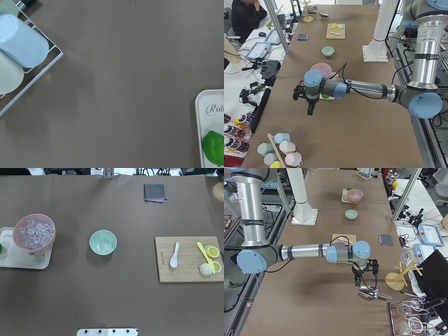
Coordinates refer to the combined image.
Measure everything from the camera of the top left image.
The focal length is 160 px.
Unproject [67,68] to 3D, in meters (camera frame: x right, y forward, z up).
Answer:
(-0.110, 0.402, 0.042)

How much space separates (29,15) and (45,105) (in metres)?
0.24

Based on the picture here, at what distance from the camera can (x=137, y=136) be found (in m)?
0.38

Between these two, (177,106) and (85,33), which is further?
(85,33)

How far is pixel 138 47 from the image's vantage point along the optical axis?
0.41 meters

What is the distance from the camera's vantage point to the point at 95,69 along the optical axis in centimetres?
40.1

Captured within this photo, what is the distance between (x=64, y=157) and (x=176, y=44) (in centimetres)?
38.4

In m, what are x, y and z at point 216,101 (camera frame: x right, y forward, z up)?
(0.239, 0.374, -0.038)

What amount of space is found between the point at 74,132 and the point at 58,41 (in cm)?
22.8

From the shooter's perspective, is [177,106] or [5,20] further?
[177,106]

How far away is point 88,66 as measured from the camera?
402 mm

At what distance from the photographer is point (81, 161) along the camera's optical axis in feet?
1.21

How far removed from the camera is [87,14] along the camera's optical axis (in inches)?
16.65

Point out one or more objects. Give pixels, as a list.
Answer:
- wire rack (56,60)

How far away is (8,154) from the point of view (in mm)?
372

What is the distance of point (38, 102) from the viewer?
1.278 feet

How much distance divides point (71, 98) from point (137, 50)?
0.653ft

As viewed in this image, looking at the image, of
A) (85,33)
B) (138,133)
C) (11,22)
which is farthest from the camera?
(85,33)
